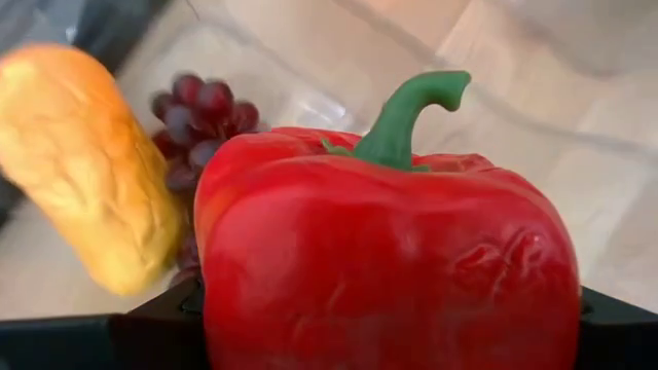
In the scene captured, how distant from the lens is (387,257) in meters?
0.06

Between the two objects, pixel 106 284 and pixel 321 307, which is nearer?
pixel 321 307

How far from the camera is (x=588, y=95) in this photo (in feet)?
0.64

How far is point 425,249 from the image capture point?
0.182 feet

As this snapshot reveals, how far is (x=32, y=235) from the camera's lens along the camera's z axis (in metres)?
0.20

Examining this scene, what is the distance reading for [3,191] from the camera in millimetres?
196

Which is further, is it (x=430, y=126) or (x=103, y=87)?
(x=430, y=126)

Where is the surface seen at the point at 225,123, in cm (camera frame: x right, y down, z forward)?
(-5.0, -3.0, 15.6)

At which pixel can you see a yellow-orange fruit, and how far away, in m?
(88, 163), 0.138 m

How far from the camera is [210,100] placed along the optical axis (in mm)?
151

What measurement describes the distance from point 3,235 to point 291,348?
0.24 metres

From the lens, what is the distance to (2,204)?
19.8 cm

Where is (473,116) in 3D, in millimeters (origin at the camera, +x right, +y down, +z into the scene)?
(85, -43, 198)

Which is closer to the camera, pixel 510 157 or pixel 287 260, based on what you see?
pixel 287 260

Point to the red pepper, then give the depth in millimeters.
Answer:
(386, 256), 55 millimeters

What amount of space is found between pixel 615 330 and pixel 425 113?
0.16 m

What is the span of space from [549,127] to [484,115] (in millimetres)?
39

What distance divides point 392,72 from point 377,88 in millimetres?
14

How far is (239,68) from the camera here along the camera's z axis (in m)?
0.21
